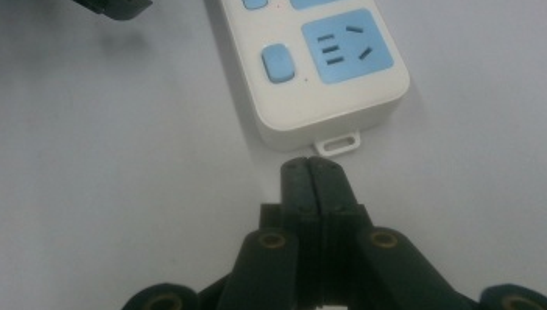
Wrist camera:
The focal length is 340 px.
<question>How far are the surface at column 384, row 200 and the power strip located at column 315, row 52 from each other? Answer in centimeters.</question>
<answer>It's about 7.8 cm.</answer>
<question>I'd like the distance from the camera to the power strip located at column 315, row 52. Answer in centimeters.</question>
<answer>It's 15.6 cm away.</answer>
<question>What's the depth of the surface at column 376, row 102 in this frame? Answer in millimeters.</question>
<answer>Somewhere near 149 mm.</answer>
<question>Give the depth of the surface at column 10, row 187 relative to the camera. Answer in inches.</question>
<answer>Close to 6.7 in.</answer>
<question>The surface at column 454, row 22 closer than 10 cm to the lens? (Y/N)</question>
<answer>N</answer>
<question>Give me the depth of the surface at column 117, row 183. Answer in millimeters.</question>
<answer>About 170 mm.</answer>
